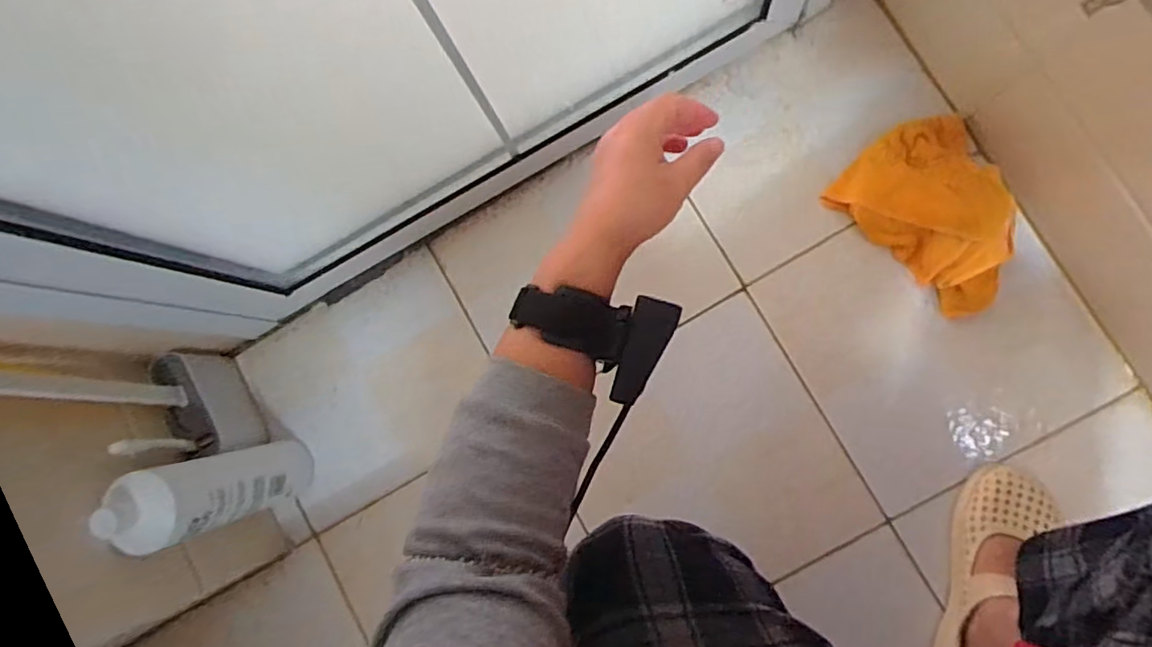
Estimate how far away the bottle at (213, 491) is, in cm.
68.7
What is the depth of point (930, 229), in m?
0.637
